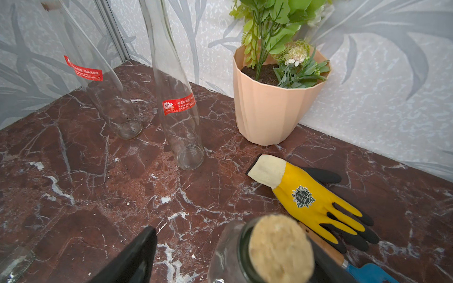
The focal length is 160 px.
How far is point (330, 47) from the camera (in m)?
0.357
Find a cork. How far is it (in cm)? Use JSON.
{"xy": [280, 251], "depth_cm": 5.7}
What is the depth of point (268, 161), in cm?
37.6
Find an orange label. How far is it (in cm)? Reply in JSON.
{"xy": [181, 104], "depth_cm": 25.3}
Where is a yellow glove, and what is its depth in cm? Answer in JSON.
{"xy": [309, 201], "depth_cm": 32.5}
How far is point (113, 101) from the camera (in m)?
0.358
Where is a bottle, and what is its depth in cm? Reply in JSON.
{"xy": [98, 79], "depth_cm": 31.7}
